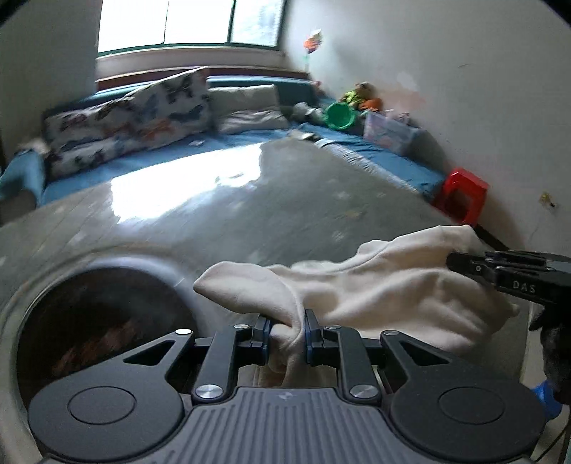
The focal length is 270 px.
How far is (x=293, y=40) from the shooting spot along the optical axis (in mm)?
2277

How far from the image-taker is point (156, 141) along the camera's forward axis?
1377 mm

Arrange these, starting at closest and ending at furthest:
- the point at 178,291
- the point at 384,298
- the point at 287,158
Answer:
the point at 384,298, the point at 178,291, the point at 287,158

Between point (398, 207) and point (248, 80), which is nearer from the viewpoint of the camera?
point (398, 207)

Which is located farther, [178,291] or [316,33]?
[316,33]

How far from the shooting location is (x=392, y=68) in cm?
169.9

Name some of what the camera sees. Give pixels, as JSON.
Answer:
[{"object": "cream garment", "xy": [375, 286]}]

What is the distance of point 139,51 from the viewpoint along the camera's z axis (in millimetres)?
1528

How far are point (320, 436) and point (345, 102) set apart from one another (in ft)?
8.184

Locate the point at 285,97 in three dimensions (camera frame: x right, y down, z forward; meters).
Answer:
(-0.025, -1.371, 2.060)

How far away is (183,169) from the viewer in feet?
1.585

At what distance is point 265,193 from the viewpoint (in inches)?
17.70

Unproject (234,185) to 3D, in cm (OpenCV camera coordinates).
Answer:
(-9.6, -12.0, 45.5)

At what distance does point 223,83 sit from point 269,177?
1740 millimetres

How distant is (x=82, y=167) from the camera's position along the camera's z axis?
1.064 meters

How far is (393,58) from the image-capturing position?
164.4 cm

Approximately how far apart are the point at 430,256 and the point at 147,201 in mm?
410

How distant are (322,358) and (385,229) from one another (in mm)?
365
